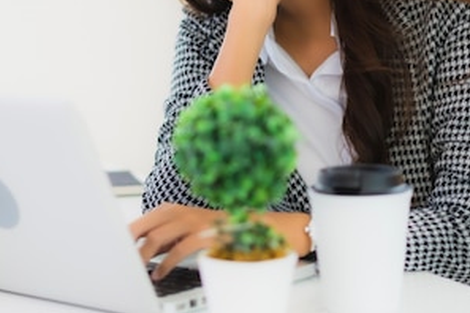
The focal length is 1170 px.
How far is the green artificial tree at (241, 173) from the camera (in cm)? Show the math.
Edges: (234, 88), (234, 260)
True size ≈ 11.0 cm
Apparent size = 260 - 88 = 172 px
Distance from the camera = focal length · true size / apparent size = 1170 · 11.0 / 172 = 74.8 cm
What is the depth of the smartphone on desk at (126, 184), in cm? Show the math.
Edges: (109, 183), (142, 183)
True size ≈ 4.9 cm
Apparent size = 142 - 109 = 33 px
Distance from the camera = focal length · true size / apparent size = 1170 · 4.9 / 33 = 173.7 cm
